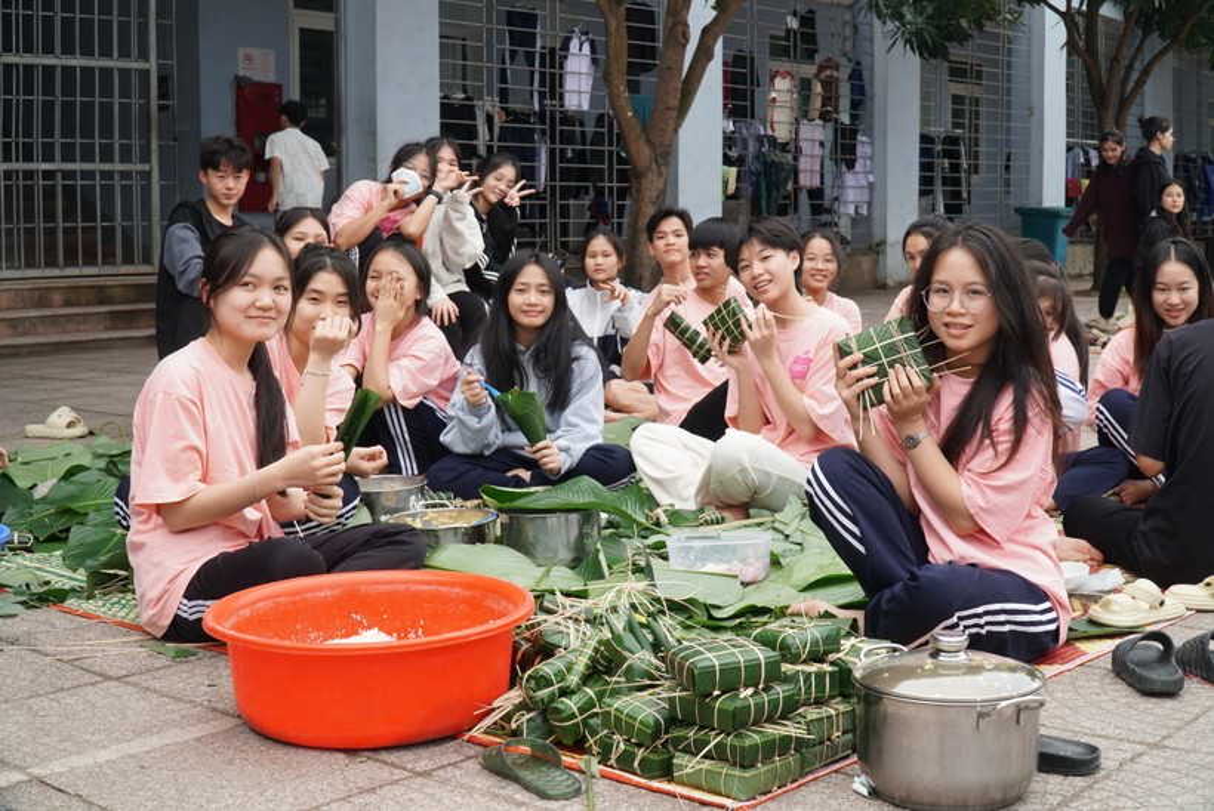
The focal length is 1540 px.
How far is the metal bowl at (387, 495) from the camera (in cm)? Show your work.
Endpoints: (359, 490), (425, 490)
Actual size ≈ 22.2 cm
Apparent size = 425 - 359 = 66 px
Depth = focal length × actual size / apparent size = 1540 × 22.2 / 66 = 518.0 cm
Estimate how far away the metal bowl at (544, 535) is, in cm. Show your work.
Endpoints: (501, 537), (599, 536)
Actual size ≈ 30.0 cm
Apparent size = √((599 - 501)² + (537 - 536)²) = 98 px
Depth = focal length × actual size / apparent size = 1540 × 30.0 / 98 = 471.4 cm
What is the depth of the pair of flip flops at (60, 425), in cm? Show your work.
Endpoints: (24, 429), (89, 429)
Actual size ≈ 32.4 cm
Apparent size = 89 - 24 = 65 px
Depth = focal length × actual size / apparent size = 1540 × 32.4 / 65 = 767.6 cm
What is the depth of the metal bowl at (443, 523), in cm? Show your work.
Endpoints: (388, 520), (498, 513)
Actual size ≈ 33.7 cm
Apparent size = √((498 - 388)² + (520 - 513)²) = 110 px
Depth = focal length × actual size / apparent size = 1540 × 33.7 / 110 = 471.8 cm
